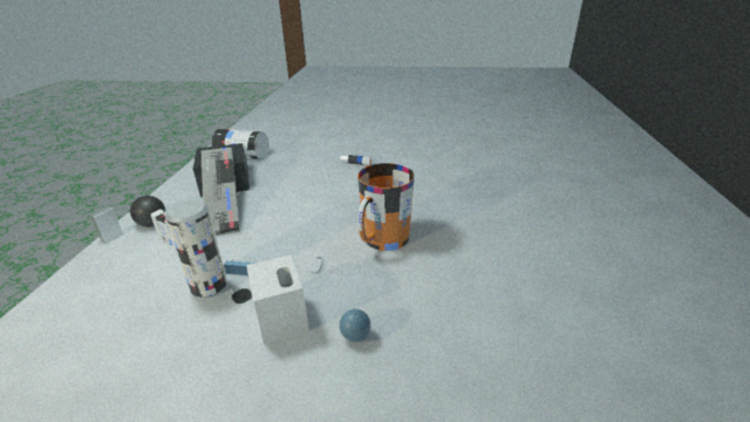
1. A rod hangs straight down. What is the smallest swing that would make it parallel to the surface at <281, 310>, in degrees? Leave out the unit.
0
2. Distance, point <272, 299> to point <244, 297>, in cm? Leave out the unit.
11.9
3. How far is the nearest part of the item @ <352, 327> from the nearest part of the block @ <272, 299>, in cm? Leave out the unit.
4.2
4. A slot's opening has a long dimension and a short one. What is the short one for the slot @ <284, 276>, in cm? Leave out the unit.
1.8
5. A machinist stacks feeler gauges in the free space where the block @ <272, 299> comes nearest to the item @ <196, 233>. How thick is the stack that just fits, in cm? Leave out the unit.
6.4
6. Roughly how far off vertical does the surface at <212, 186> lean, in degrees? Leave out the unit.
68
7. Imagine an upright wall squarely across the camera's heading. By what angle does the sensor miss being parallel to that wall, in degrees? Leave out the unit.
31
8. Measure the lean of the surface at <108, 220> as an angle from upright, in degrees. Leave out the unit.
0
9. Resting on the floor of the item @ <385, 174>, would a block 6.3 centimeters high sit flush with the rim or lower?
yes
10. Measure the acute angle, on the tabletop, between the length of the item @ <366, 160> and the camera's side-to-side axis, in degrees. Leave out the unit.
18
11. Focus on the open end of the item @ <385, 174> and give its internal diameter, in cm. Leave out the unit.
8.6
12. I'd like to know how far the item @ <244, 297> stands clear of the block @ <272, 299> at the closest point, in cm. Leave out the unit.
1.8
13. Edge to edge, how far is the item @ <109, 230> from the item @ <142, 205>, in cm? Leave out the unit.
2.0
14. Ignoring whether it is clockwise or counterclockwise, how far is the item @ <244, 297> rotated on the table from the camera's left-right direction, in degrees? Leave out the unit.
48
